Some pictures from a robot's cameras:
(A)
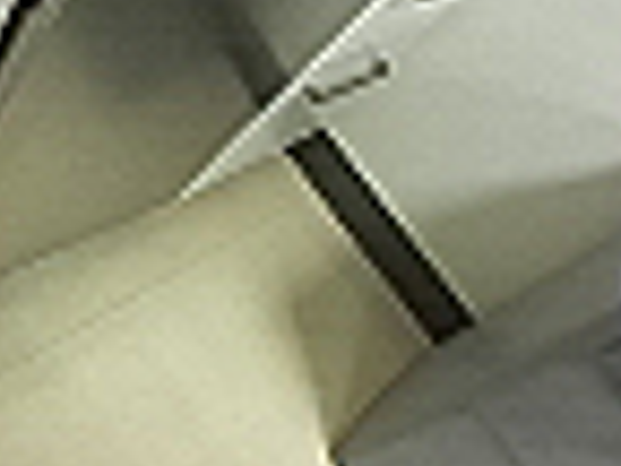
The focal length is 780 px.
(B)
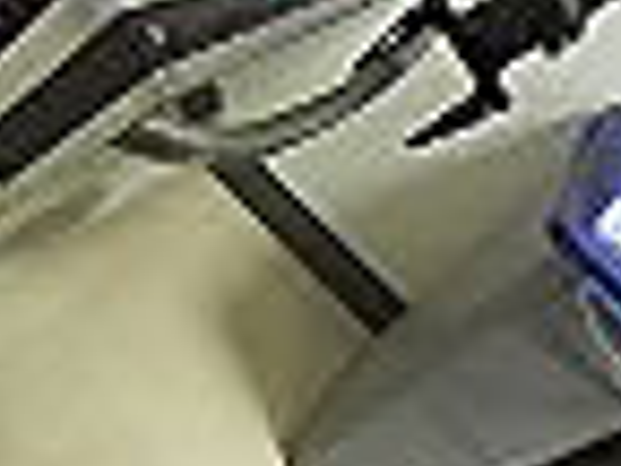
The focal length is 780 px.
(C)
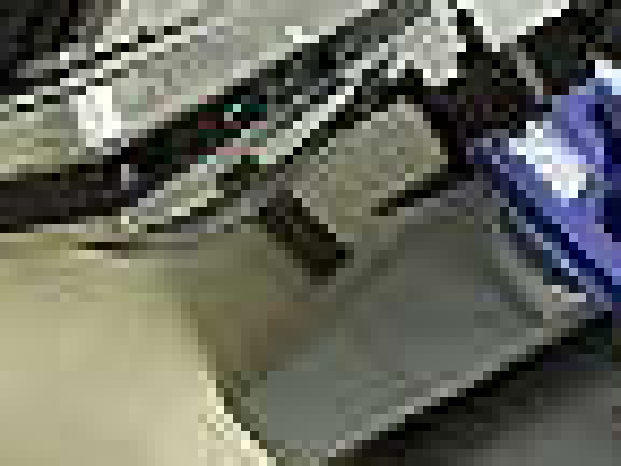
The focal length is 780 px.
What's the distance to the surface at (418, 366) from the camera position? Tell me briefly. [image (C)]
1.2 m or so.

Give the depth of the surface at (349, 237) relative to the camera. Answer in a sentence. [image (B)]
That's 1.7 m.

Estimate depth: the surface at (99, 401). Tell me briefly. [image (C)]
About 1.2 m.

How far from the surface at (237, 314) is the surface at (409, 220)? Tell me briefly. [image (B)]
About 0.4 m.

